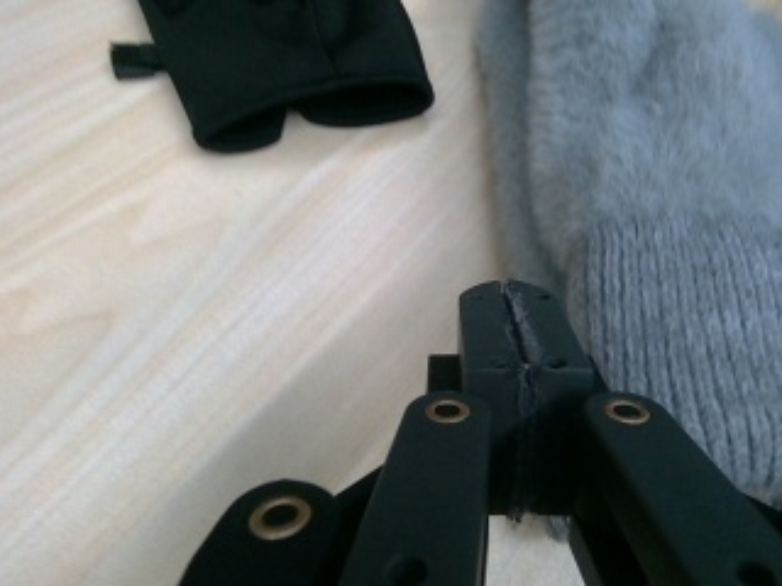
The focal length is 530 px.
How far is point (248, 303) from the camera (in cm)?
16.0
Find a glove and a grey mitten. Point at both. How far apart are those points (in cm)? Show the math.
Glove: at (260, 57), depth ≈ 17.7 cm
Grey mitten: at (670, 213), depth ≈ 15.3 cm
Difference across the image ≈ 14.0 cm
Depth difference = 17.7 - 15.3 = 2.4 cm
Distance = sqrt(difference across the image^2 + depth difference^2) = sqrt(14.0^2 + 2.4^2) = 14.2 cm
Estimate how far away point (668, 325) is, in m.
0.126
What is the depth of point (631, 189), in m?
0.158
